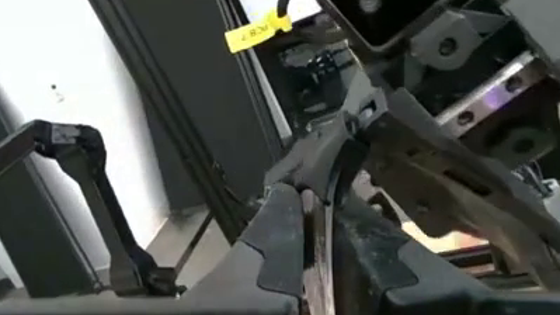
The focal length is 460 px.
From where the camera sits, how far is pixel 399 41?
0.179 meters

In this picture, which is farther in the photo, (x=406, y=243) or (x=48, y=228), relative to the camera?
(x=48, y=228)

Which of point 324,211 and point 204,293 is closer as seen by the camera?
point 204,293

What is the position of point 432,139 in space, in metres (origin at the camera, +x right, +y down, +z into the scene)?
(0.047, -0.006, 0.141)

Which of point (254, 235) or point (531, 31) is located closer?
point (254, 235)

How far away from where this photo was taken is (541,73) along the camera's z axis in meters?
0.161

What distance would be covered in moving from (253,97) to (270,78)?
0.400 metres

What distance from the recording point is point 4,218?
9.456ft

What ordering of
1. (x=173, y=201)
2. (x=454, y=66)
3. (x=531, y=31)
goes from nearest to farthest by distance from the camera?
(x=531, y=31) → (x=454, y=66) → (x=173, y=201)

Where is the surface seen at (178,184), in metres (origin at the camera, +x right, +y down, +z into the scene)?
(-0.702, 0.185, 3.149)

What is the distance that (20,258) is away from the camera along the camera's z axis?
2.992 metres

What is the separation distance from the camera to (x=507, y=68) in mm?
167

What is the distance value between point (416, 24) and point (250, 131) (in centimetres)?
273.9

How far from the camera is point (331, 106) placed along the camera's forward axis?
11.075 feet

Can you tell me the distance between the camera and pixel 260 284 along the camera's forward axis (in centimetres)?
6.2

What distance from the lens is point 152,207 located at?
3142mm

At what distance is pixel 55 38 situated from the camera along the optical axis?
2.661 metres

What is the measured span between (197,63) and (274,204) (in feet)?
9.356

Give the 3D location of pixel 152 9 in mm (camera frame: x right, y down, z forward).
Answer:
(-813, -941, 2798)

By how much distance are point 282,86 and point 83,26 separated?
1.398 metres

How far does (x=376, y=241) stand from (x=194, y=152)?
0.582m

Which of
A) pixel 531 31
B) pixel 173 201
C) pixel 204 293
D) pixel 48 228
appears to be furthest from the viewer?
pixel 173 201

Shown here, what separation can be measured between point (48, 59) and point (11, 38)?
22.2 cm
